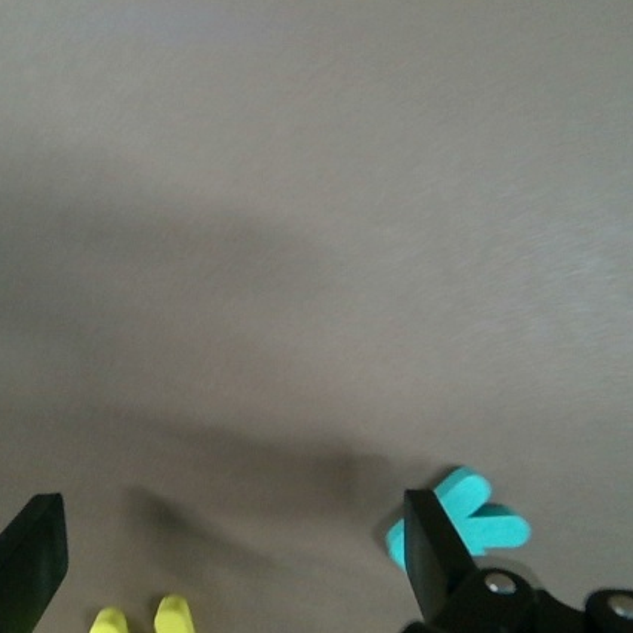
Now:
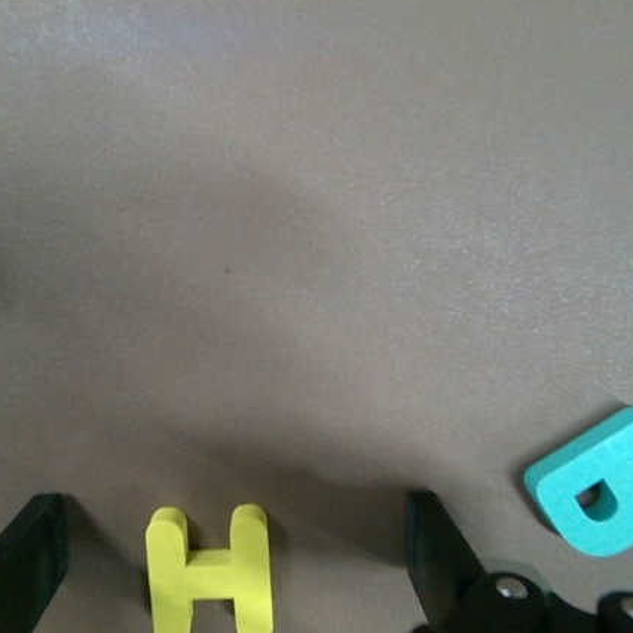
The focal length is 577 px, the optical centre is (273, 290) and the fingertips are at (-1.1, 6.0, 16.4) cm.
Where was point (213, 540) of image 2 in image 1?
[145, 627]
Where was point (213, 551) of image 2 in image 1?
out of view
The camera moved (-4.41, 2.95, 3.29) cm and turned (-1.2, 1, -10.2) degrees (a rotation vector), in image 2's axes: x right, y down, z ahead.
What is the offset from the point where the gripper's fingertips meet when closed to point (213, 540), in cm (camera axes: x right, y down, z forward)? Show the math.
Match in image 1: (145, 627)
Lens distortion: small
Without the rotation = (145, 627) rotated by (1.2, -1, 10.2) degrees = (80, 584)
Disparity in x = 80 - 213 = -133 px
Pixels from centre = 80 - 273 = -193 px
Depth = (focal length * move right - pixels from centre * move ahead) / disparity = (577 * (-4.41) - (-193) * 3.29) / (-133) = (-2544.57 - (-634.97)) / (-133) = -1909.6 / (-133) = 14.4 cm
Right of the camera = (x - centre x) * depth / focal length = (213 - 273) * 14.4 / 577 = -1.5 cm
Down from the camera = (y - centre y) * depth / focal length = (540 - 290) * 14.4 / 577 = 6.2 cm
Offset = (right, down, depth) - fingertips = (-1.5, 6.2, 14.4) - (-1.1, 6.0, 16.4) = (-0.4, 0.2, -2.0) cm
If I closed now, would that point be between the fingertips? yes
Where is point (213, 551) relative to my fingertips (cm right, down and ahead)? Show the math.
Match in image 1: out of view, so can't triangulate
Depth ~ 14.4 cm
Right of the camera = (x - centre x) * depth / focal length = (213 - 273) * 14.4 / 577 = -1.5 cm
Down from the camera = (y - centre y) * depth / focal length = (551 - 290) * 14.4 / 577 = 6.5 cm
Offset = (right, down, depth) - fingertips = (-1.5, 6.5, 14.4) - (-1.1, 6.0, 16.4) = (-0.4, 0.5, -2.0) cm
If I closed now, would that point be between the fingertips? yes
